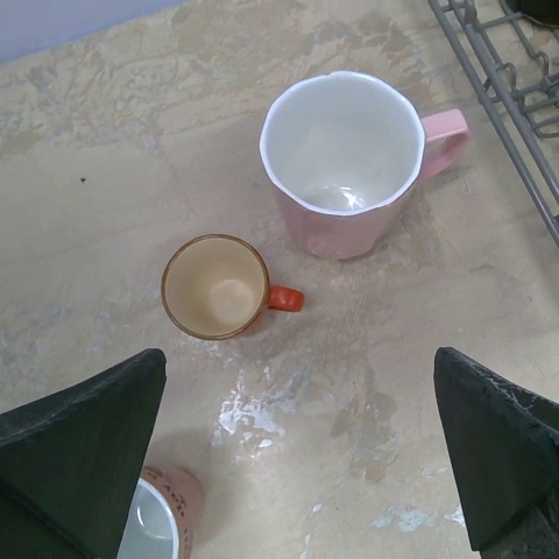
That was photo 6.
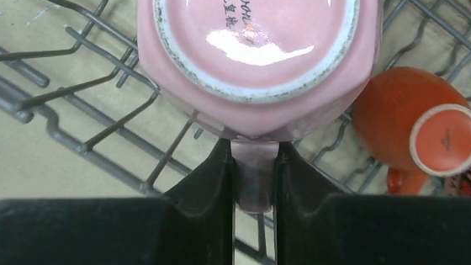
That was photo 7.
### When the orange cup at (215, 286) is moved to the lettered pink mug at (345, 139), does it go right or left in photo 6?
Right.

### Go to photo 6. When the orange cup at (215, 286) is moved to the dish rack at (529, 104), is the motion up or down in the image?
Up.

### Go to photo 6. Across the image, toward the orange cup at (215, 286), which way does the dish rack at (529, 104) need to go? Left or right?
Left.

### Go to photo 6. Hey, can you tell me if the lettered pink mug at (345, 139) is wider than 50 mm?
Yes.

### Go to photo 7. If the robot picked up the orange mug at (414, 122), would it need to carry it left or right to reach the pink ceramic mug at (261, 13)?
Left.

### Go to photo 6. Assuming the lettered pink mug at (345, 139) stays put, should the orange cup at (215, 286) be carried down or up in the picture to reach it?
Up.

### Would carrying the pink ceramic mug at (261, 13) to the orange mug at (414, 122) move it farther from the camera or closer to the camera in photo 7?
Farther.

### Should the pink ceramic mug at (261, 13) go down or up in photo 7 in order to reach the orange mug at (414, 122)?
Down.

